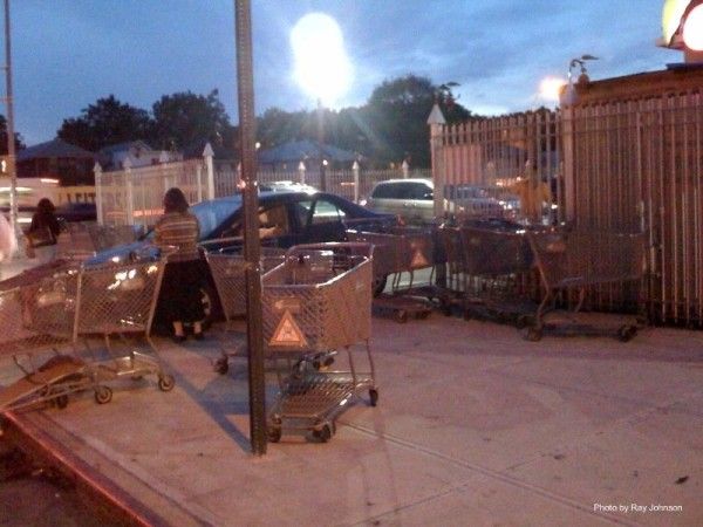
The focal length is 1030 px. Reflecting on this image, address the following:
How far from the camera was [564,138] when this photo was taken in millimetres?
11695

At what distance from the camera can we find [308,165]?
41281 mm

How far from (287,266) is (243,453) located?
2.20 meters

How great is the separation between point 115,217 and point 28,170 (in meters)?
41.7

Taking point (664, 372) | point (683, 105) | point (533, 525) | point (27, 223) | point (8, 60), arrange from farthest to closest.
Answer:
point (27, 223) > point (8, 60) > point (683, 105) > point (664, 372) > point (533, 525)

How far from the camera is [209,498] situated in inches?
243

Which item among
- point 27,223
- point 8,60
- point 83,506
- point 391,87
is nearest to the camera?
point 83,506

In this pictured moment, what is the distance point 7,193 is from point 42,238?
65.7ft

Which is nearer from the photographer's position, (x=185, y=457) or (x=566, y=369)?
(x=185, y=457)

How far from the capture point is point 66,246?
17750 millimetres

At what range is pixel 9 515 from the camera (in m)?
6.61

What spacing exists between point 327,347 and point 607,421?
204cm

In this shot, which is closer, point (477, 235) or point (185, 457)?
point (185, 457)

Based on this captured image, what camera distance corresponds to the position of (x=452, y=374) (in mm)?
8938

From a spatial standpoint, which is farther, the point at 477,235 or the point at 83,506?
the point at 477,235

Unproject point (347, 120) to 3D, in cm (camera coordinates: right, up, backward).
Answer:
(-28, 969, -6956)

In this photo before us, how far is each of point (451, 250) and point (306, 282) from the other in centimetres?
400

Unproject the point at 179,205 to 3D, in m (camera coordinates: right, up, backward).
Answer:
(-1.87, 0.63, -11.25)

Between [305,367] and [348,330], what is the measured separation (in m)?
1.19

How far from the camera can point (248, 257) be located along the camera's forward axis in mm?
6680

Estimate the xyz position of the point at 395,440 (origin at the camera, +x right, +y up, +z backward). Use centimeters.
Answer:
(30, -122, -707)

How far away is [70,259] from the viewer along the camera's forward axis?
924 centimetres

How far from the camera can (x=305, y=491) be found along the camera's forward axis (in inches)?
242
